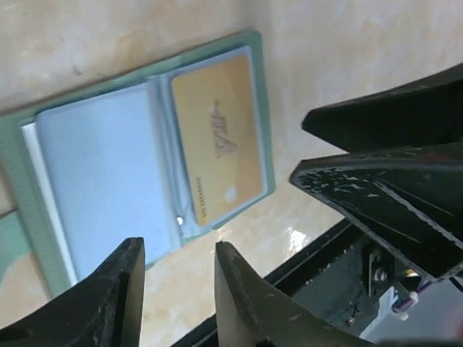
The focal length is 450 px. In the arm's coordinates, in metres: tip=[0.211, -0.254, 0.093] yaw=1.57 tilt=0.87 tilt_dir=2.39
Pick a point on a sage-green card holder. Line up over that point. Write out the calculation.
Sage-green card holder: pixel (137, 155)
Where the gripper would land: (73, 202)
Gap right in the picture ≈ 0.034 m
Gap up in the picture ≈ 0.018 m
Picture right, in the arm's axes = (cos(yaw), sin(yaw)) = (cos(1.57), sin(1.57)) = (0.001, 1.000)
Picture up, in the arm's axes = (-sin(yaw), cos(yaw)) = (-1.000, 0.001)
Move = gap right × picture right + gap up × picture up = 0.034 × (0.001, 1.000) + 0.018 × (-1.000, 0.001) = (-0.018, 0.034) m
Target = tip + move = (0.211, -0.254) + (-0.018, 0.034) = (0.193, -0.220) m
Distance to move = √((-0.018)² + 0.034²) = 0.038 m
Lined up before moving (within 0.02 m)? 0.038 ≥ 0.02, so no
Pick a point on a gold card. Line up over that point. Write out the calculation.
Gold card: pixel (212, 93)
Where the gripper would land: (73, 202)
Gap right in the picture ≈ 0.083 m
Gap up in the picture ≈ 0.046 m
Picture right, in the arm's axes = (cos(yaw), sin(yaw)) = (cos(1.57), sin(1.57)) = (0.001, 1.000)
Picture up, in the arm's axes = (-sin(yaw), cos(yaw)) = (-1.000, 0.001)
Move = gap right × picture right + gap up × picture up = 0.083 × (0.001, 1.000) + 0.046 × (-1.000, 0.001) = (-0.046, 0.083) m
Target = tip + move = (0.211, -0.254) + (-0.046, 0.083) = (0.165, -0.171) m
Distance to move = √((-0.046)² + 0.083²) = 0.095 m
Lined up before moving (within 0.02 m)? 0.095 ≥ 0.02, so no
